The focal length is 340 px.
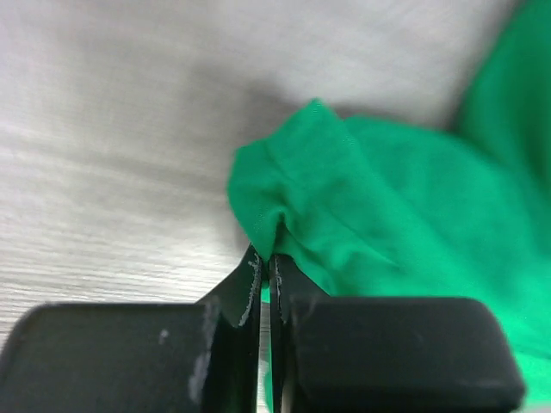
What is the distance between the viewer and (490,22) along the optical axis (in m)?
0.163

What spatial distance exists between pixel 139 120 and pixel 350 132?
94 millimetres

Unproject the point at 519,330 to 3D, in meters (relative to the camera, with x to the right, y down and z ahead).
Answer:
(0.147, 0.074, 0.202)

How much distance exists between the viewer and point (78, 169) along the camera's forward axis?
142 mm

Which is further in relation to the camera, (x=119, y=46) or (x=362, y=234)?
(x=362, y=234)

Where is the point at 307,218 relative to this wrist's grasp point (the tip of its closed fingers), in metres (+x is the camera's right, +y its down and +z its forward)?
(0.018, -0.013, 0.009)

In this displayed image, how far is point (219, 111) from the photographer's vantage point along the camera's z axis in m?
0.147

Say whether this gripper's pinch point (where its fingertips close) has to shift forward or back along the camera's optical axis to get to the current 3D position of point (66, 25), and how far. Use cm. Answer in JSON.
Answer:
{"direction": "back", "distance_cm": 2.8}

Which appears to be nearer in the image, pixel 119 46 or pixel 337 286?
pixel 119 46

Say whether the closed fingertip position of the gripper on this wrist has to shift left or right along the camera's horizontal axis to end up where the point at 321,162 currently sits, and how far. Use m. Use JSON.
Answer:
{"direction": "right", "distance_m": 0.024}

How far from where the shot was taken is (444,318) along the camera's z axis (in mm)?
33

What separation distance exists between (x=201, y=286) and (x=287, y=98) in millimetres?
105

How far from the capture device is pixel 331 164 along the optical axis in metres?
0.155

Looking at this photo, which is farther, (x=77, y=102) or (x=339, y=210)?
(x=339, y=210)

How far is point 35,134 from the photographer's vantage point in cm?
13.2

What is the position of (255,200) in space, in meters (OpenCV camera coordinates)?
(-0.010, -0.004, 0.155)

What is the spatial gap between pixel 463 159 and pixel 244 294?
0.466 ft

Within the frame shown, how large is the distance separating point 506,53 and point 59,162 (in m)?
0.214

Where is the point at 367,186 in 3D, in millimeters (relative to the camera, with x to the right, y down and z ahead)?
(43, -10, 158)

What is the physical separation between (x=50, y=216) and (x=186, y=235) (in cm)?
5.9

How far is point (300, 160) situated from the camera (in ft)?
0.504

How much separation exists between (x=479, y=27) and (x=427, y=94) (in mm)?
38

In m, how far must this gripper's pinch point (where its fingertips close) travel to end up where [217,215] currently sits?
0.034

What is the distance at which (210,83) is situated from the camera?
0.465 ft

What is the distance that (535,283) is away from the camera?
19.1 centimetres
